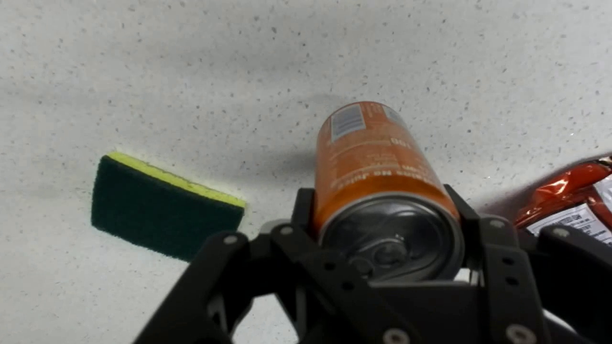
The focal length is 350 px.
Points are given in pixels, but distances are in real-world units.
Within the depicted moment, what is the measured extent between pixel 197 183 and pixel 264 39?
0.123 metres

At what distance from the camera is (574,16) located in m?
0.204

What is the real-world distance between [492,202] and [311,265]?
0.752ft

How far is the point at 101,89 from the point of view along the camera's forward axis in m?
0.240

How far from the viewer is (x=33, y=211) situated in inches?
11.53

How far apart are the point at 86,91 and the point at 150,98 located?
0.145ft

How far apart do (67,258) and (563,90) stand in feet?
1.345

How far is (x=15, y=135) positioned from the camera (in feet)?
0.855

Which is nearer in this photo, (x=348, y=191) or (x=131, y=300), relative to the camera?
(x=348, y=191)

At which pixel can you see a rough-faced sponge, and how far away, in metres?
(164, 207), 0.273 metres

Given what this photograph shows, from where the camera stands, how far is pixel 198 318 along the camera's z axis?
8.5 cm

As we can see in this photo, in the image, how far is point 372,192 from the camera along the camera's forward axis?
0.418ft

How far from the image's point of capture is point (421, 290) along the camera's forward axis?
9.5 cm

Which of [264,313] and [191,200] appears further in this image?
[264,313]

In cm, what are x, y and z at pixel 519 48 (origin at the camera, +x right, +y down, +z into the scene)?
(12.9, -7.6, 21.5)

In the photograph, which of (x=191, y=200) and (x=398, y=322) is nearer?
(x=398, y=322)

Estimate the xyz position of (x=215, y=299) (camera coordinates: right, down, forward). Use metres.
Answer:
(-0.025, 0.034, 0.092)

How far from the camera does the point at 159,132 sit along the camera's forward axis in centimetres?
25.5
